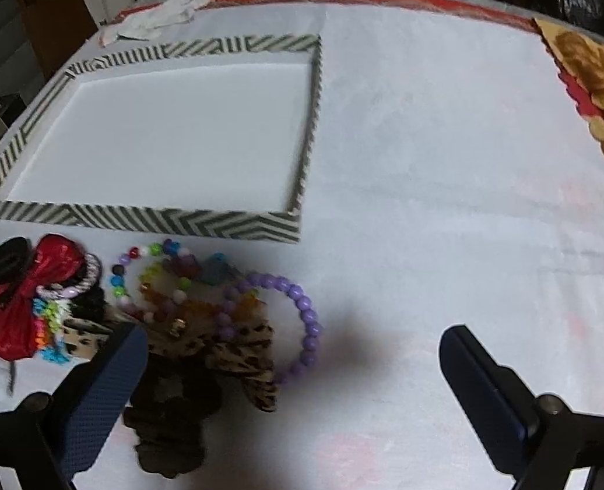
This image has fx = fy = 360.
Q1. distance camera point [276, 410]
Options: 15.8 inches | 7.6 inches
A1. 7.6 inches

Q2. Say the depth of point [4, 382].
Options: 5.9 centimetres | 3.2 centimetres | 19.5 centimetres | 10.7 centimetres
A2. 19.5 centimetres

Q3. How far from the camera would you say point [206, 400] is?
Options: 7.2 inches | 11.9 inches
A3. 7.2 inches

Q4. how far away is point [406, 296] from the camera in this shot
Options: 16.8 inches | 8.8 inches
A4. 8.8 inches

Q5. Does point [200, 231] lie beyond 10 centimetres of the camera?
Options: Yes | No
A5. Yes

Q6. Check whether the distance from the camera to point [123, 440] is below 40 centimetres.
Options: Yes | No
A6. Yes

